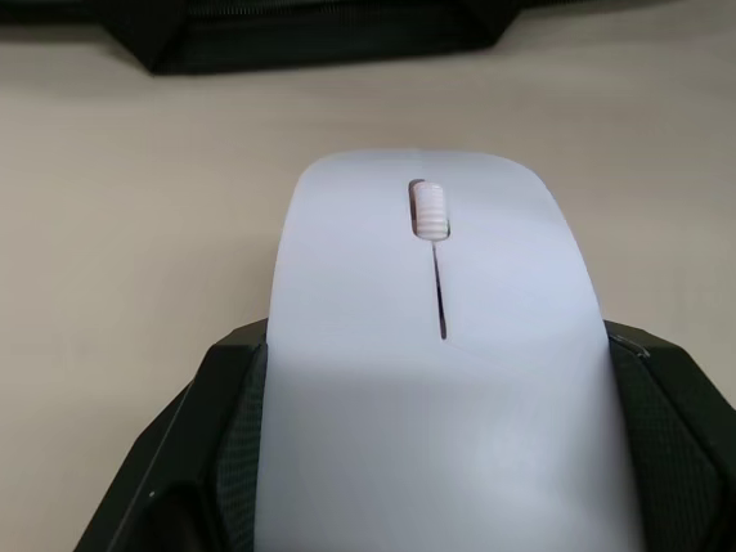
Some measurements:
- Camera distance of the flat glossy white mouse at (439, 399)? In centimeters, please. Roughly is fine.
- approximately 7 centimeters
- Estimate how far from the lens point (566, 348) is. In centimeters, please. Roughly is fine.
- approximately 8 centimeters
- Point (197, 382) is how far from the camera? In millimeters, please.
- approximately 72 millimeters
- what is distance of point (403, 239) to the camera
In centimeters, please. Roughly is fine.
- approximately 9 centimeters
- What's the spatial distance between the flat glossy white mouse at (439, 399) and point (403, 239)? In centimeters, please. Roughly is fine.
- approximately 3 centimeters
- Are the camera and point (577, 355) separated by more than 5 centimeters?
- yes
